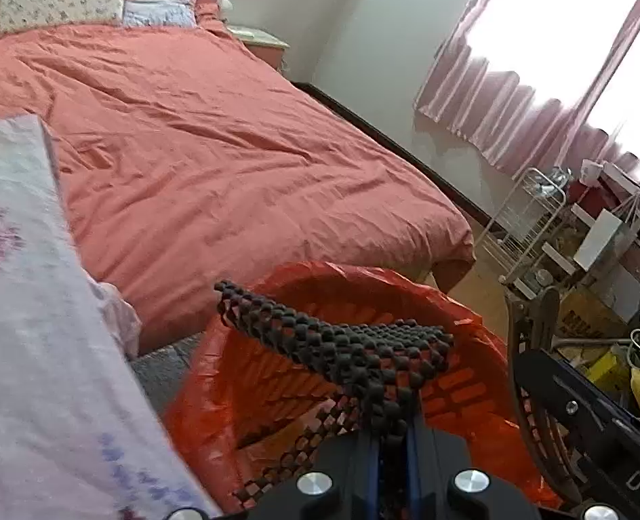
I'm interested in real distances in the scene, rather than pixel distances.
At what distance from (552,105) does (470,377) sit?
2094mm

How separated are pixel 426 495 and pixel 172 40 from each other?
6.414ft

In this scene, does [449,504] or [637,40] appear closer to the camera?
[449,504]

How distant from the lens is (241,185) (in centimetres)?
86.3

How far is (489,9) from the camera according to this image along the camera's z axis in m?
2.01

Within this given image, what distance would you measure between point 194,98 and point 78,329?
1.14 metres

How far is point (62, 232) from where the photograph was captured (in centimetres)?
26.4

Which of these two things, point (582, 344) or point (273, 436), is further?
point (582, 344)

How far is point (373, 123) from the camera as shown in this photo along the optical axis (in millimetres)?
2804

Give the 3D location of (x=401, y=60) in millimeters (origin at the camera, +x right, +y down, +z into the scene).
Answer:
(491, -1356, 2536)

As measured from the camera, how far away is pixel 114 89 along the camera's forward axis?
1.09 meters

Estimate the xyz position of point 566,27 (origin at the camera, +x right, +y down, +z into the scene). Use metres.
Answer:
(1.253, -1.330, 1.722)

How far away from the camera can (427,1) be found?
2301 millimetres

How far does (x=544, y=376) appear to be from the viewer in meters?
0.14

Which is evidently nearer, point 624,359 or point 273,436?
point 273,436

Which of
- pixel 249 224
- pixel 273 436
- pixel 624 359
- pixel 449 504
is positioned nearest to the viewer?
pixel 449 504

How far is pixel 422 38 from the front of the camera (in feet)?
7.87

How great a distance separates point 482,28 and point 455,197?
109.9 cm

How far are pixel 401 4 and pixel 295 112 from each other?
5.811ft

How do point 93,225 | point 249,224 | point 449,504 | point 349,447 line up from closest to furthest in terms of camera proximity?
point 449,504
point 349,447
point 93,225
point 249,224

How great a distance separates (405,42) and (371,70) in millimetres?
333

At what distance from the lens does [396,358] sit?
112 mm

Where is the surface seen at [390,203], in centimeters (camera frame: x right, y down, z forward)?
(17.5, -14.4, 104.5)
